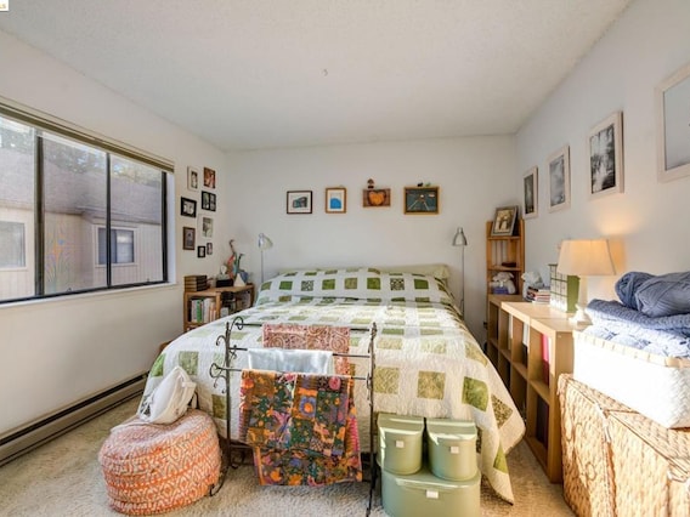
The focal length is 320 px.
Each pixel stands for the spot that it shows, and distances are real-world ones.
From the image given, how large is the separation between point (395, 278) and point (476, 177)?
4.86 ft

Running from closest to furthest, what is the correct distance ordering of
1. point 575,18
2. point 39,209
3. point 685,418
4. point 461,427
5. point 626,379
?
point 685,418
point 626,379
point 461,427
point 575,18
point 39,209

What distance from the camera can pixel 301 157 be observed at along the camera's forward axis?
12.9 ft

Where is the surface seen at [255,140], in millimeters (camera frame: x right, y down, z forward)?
(-1025, -1362, 3687)

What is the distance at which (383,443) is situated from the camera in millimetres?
1449

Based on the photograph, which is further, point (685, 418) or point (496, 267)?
point (496, 267)

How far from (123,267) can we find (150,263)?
31 centimetres

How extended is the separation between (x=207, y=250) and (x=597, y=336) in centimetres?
363

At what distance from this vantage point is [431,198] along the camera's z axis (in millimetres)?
3627

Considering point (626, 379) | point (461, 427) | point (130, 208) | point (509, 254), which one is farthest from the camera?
point (509, 254)

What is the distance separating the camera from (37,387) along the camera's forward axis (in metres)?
2.04

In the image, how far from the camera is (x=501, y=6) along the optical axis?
1657 mm

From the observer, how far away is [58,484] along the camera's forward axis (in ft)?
5.52

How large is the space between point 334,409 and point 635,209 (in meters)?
1.80

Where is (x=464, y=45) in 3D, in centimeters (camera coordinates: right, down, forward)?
(74, -132, 197)

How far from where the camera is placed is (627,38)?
5.45ft

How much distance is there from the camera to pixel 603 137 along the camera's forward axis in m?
1.86

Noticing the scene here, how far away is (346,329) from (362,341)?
0.76ft

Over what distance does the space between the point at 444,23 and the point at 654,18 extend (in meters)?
0.96

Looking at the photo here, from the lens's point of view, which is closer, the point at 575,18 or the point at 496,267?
the point at 575,18

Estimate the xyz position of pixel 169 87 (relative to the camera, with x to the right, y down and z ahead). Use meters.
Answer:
(-1.38, -1.34, 2.52)

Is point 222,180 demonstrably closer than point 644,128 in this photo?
No

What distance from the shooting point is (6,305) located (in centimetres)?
189
